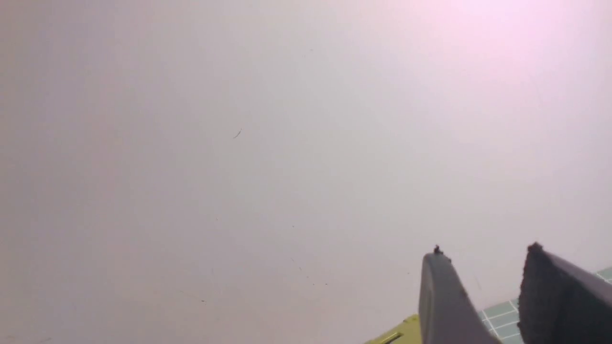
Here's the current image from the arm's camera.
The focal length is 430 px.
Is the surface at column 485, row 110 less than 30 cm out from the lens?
no
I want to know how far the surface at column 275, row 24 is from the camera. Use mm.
558 mm
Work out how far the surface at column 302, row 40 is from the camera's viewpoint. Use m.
0.565 m
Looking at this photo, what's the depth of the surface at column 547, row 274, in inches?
3.8 in
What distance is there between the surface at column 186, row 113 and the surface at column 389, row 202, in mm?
305 mm
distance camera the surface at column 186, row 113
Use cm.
57.2 cm
